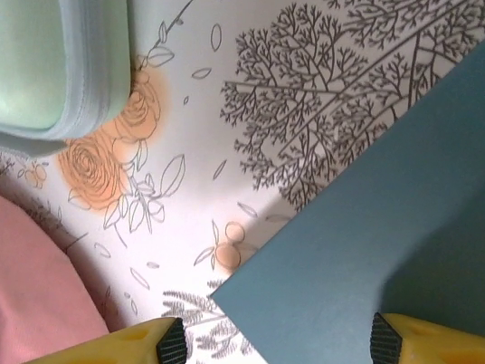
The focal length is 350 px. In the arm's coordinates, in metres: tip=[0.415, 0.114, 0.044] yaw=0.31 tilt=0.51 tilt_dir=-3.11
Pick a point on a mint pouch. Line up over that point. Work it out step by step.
Mint pouch: pixel (45, 52)
Where the gripper would land: (302, 301)
Error right in the picture ≈ -0.064 m
Error up in the picture ≈ 0.071 m
Picture right, in the arm's axes = (cos(yaw), sin(yaw)) = (cos(0.31), sin(0.31)) = (0.952, 0.305)
Picture up, in the arm's axes = (-sin(yaw), cos(yaw)) = (-0.305, 0.952)
Move = error right × picture right + error up × picture up = -0.064 × (0.952, 0.305) + 0.071 × (-0.305, 0.952) = (-0.083, 0.048) m
Goal = tip + move = (0.415, 0.114) + (-0.083, 0.048) = (0.332, 0.162) m
Distance to move = √((-0.083)² + 0.048²) = 0.096 m
Lined up before moving (within 0.02 m)? 0.096 ≥ 0.02, so no
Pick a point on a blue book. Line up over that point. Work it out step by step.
Blue book: pixel (416, 243)
Where the gripper would land: (302, 301)
Error right in the picture ≈ 0.029 m
Error up in the picture ≈ 0.023 m
Picture right, in the arm's axes = (cos(yaw), sin(yaw)) = (cos(0.31), sin(0.31)) = (0.952, 0.305)
Picture up, in the arm's axes = (-sin(yaw), cos(yaw)) = (-0.305, 0.952)
Move = error right × picture right + error up × picture up = 0.029 × (0.952, 0.305) + 0.023 × (-0.305, 0.952) = (0.021, 0.031) m
Goal = tip + move = (0.415, 0.114) + (0.021, 0.031) = (0.436, 0.145) m
Distance to move = √(0.021² + 0.031²) = 0.037 m
Lined up before moving (within 0.02 m)? 0.037 ≥ 0.02, so no
